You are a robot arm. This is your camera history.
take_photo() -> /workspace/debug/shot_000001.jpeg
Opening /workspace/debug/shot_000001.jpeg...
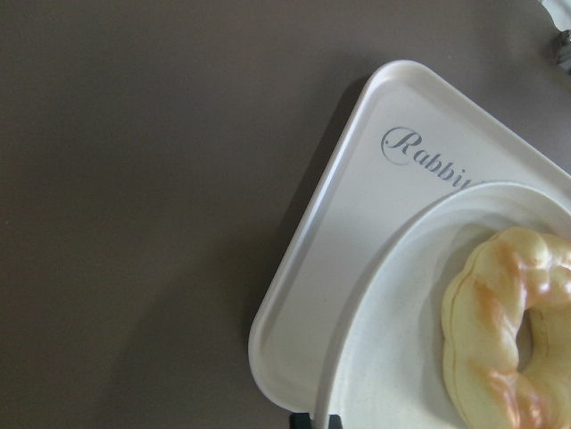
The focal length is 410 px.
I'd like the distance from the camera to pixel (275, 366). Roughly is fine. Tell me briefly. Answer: In this image, the depth of pixel (275, 366) is roughly 24 cm.
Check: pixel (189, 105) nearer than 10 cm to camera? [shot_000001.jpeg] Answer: no
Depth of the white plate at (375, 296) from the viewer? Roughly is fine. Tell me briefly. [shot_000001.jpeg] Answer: Seen from the camera, the white plate at (375, 296) lies at a depth of 18 cm.
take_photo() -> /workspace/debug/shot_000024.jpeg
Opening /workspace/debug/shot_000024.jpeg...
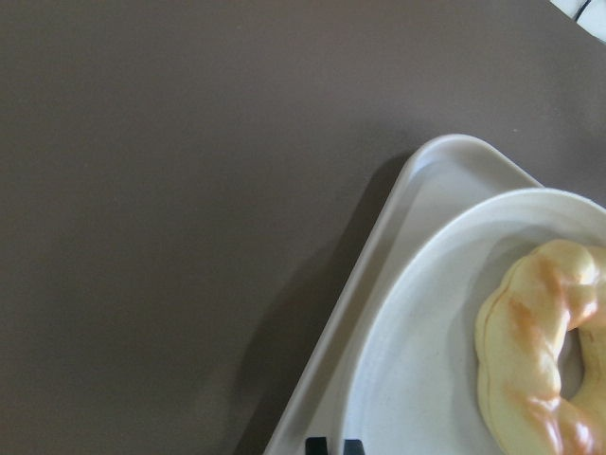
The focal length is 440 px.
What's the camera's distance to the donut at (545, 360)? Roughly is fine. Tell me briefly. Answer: The donut at (545, 360) sits 18 cm from the camera.
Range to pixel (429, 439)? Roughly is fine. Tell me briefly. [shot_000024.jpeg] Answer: Pixel (429, 439) lies at roughly 19 cm from the camera.
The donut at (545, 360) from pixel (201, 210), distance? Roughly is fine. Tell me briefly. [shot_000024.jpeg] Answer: A straight line from the donut at (545, 360) to pixel (201, 210) would be 15 cm long.
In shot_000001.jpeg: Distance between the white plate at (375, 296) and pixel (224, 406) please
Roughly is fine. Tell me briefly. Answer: Straight-line distance, the white plate at (375, 296) to pixel (224, 406): 12 cm.
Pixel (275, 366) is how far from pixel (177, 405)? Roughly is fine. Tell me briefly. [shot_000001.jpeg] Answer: Straight-line distance, pixel (177, 405) to pixel (275, 366): 6 cm.
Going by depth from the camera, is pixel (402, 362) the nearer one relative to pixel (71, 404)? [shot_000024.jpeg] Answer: no
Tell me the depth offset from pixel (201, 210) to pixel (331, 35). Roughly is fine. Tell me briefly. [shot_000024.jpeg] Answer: The distance from the camera to pixel (331, 35) exceeds that to pixel (201, 210) by 3 cm.
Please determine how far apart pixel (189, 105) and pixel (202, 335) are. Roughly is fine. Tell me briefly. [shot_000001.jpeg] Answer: Straight-line distance, pixel (189, 105) to pixel (202, 335): 13 cm.
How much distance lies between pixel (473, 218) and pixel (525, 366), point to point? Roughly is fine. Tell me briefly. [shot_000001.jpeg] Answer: The vector from pixel (473, 218) to pixel (525, 366) has a length of 9 cm.
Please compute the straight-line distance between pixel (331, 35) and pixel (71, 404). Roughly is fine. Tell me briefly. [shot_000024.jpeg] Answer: Straight-line distance, pixel (331, 35) to pixel (71, 404): 19 cm.
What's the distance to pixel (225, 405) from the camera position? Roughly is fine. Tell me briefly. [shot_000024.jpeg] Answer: In camera coordinates, pixel (225, 405) has a depth of 17 cm.
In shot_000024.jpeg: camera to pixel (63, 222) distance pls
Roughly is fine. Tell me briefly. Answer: The z-distance from the camera to pixel (63, 222) is 16 cm.
